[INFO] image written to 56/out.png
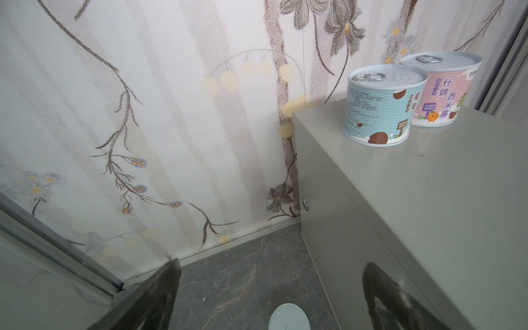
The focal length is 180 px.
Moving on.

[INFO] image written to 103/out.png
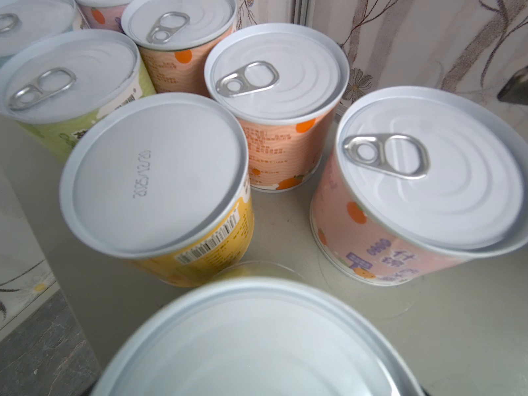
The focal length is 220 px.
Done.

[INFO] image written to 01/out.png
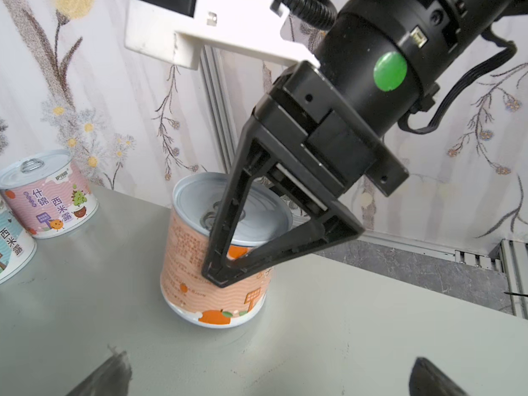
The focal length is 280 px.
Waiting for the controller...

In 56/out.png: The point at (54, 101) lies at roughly 286 millimetres from the camera.
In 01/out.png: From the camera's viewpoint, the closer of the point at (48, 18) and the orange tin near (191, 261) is the orange tin near (191, 261).
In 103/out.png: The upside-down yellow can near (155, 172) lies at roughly 89 millimetres from the camera.
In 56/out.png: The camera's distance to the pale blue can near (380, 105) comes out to 186 millimetres.
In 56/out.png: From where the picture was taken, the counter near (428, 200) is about 150 millimetres away.
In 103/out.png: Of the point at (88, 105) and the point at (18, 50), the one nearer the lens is the point at (88, 105).
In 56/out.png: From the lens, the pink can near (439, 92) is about 202 millimetres away.
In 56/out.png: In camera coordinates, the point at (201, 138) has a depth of 392 millimetres.
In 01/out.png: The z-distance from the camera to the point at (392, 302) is 185 millimetres.
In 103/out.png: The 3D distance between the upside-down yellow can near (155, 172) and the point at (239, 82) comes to 60 millimetres.
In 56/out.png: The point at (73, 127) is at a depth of 311 millimetres.
